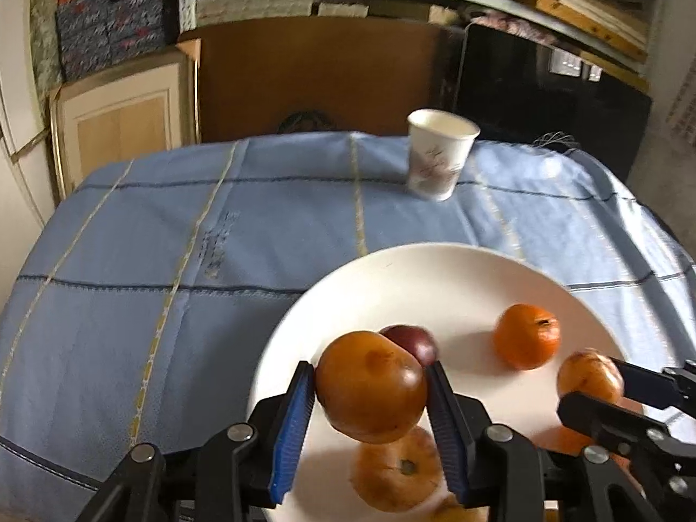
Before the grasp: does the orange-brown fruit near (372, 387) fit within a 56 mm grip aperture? yes
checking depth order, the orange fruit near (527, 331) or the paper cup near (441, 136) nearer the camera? the orange fruit
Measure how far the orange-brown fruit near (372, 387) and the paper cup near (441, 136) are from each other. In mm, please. around 265 mm
